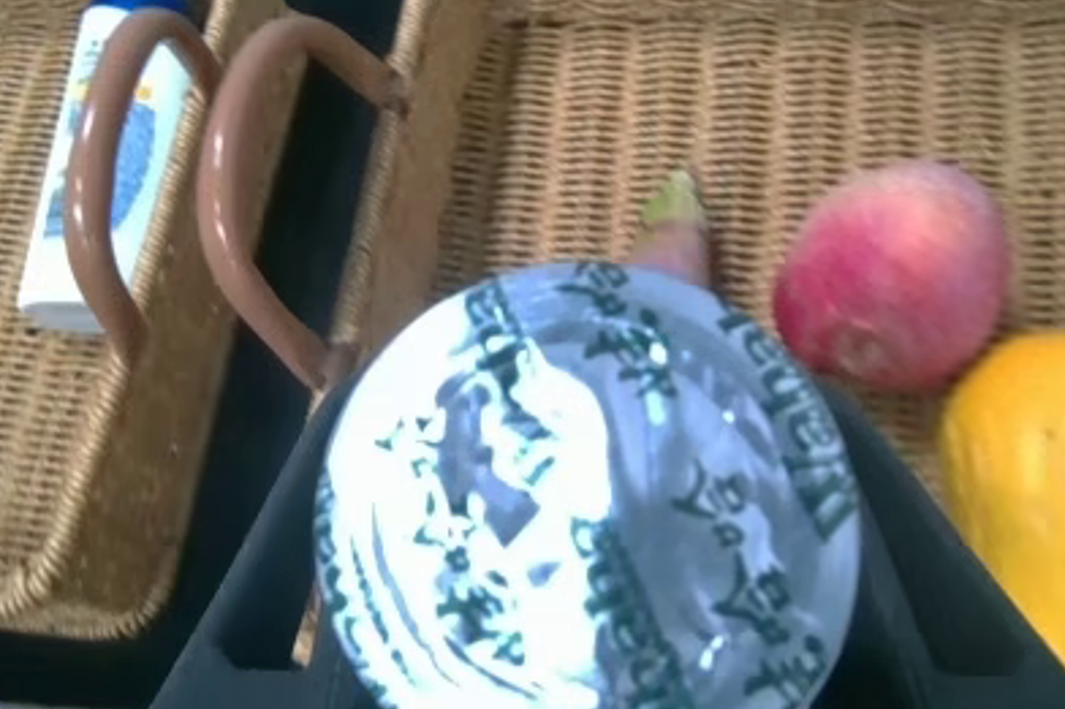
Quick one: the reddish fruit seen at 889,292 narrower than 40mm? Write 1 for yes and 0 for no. 0
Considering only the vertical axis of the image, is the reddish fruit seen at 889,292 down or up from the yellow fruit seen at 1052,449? up
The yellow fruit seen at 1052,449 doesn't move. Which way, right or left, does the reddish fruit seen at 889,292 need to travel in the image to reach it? right
